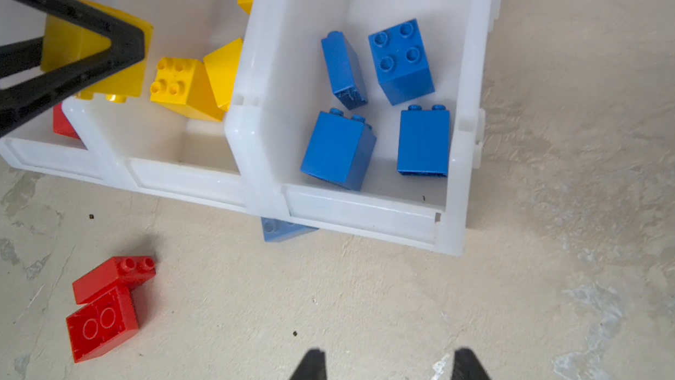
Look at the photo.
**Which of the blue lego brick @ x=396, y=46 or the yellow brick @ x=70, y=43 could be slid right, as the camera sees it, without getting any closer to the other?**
The blue lego brick

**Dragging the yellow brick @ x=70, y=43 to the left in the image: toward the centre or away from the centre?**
Away from the centre

